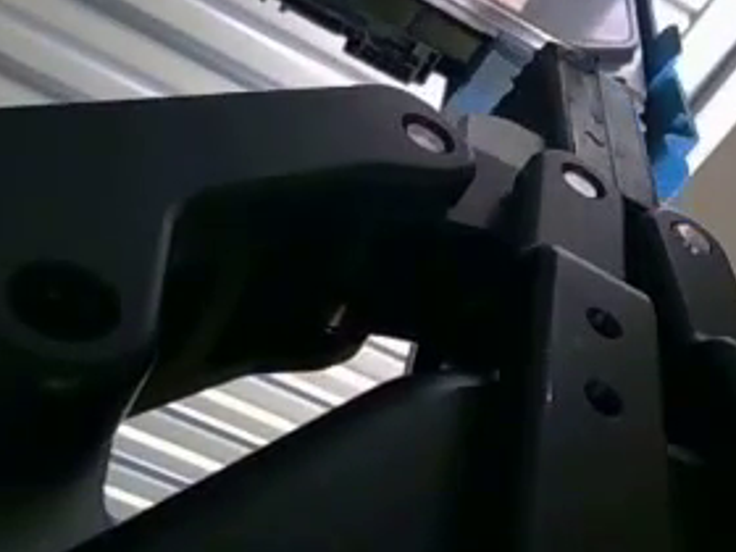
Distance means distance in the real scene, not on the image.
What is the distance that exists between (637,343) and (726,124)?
0.954ft

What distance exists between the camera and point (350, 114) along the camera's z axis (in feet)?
0.357

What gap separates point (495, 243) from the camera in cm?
11.1

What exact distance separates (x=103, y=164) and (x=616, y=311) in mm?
47

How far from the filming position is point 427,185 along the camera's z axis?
0.107 m

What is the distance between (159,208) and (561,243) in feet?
0.134

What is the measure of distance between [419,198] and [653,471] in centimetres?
4.0

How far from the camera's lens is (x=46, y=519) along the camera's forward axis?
76 millimetres

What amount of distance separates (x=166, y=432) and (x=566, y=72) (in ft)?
1.181

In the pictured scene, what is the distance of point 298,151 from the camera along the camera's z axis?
0.100 m

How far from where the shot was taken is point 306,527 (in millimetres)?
74

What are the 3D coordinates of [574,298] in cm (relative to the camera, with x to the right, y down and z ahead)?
(1.9, 0.2, 9.4)

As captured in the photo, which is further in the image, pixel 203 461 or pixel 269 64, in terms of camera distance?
pixel 203 461

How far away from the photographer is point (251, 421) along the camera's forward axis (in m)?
0.472

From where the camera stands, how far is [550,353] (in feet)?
0.283

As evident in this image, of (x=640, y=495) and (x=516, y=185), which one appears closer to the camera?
(x=640, y=495)

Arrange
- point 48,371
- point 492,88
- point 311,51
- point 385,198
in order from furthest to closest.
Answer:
point 311,51 → point 492,88 → point 385,198 → point 48,371

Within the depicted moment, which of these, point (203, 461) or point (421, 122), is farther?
point (203, 461)

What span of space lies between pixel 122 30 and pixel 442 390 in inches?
12.11

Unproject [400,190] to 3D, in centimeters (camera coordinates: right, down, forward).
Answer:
(0.3, -0.9, 10.5)

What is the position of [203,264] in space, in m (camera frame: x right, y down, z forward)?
(-0.014, -0.001, 0.096)

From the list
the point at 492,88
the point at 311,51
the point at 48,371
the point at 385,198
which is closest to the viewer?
the point at 48,371

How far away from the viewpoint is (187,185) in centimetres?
9.0
